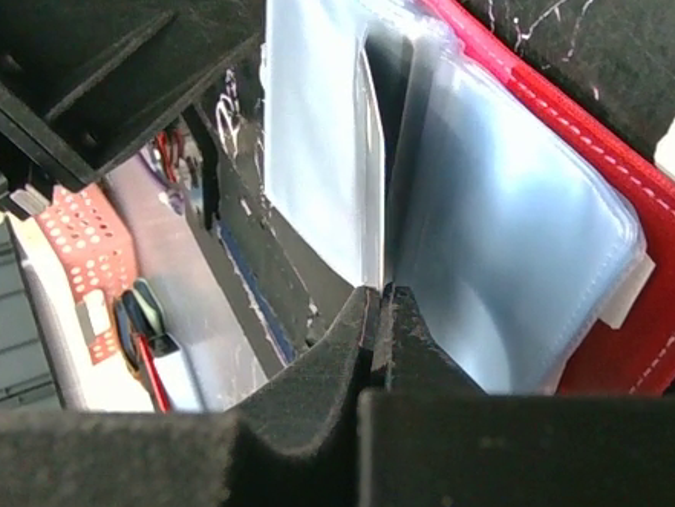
**Could you estimate how far point <596, 160> is from the camera, in centimetres? Digits only.**
11.6

**What depth does the camera see point <244, 262> at, in centimetres? Digits only.**
37.9

**Now determine: point <26, 112> or point <88, 199>, which is farther from the camera?**
point <88, 199>

**Work out how far point <536, 112> is from the camera's viewpoint. Report lengths in centimetres. Digits only.**
12.5

**Work out how far point <156, 14> is from the camera's viewpoint. Report lengths in centimetres. Digits only.**
19.8

